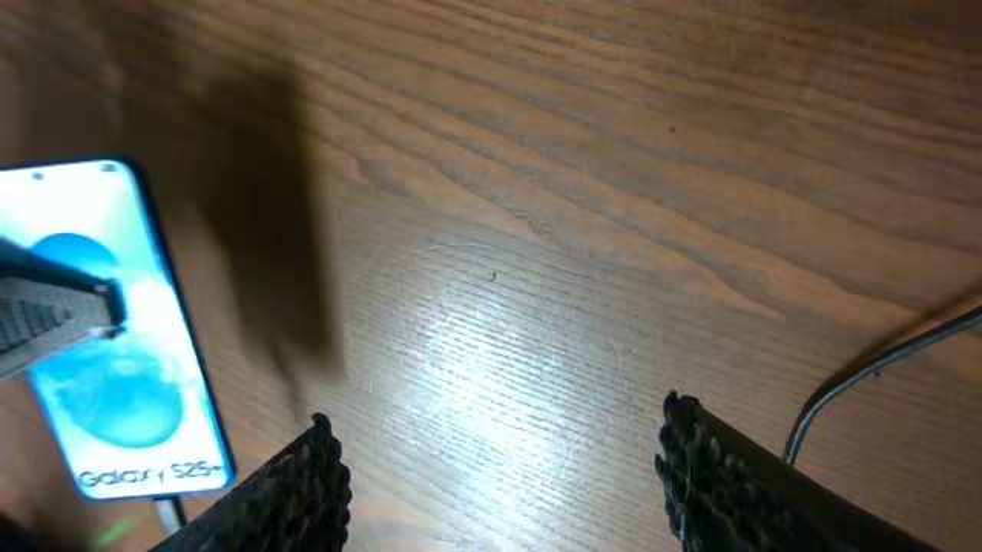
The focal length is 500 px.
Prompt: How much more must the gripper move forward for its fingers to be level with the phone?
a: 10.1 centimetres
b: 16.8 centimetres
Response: a: 10.1 centimetres

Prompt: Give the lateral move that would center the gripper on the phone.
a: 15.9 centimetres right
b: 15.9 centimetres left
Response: b: 15.9 centimetres left

